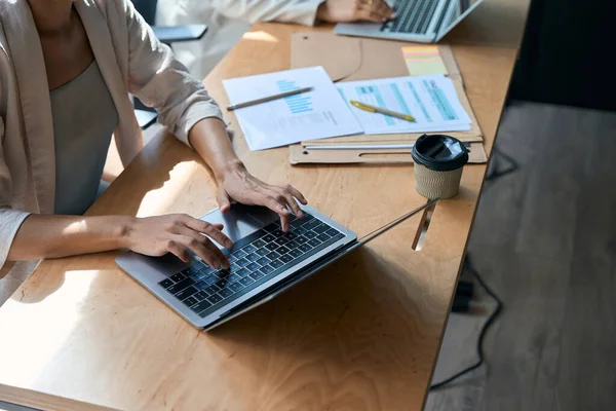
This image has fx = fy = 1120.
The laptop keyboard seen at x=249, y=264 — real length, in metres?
0.25 m

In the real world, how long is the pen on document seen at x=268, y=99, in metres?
0.16 m

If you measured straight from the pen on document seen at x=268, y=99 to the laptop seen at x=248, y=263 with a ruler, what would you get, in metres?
0.51 m

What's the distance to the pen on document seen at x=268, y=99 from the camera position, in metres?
2.09 m

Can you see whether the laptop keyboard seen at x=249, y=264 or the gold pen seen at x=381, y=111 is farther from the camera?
The gold pen

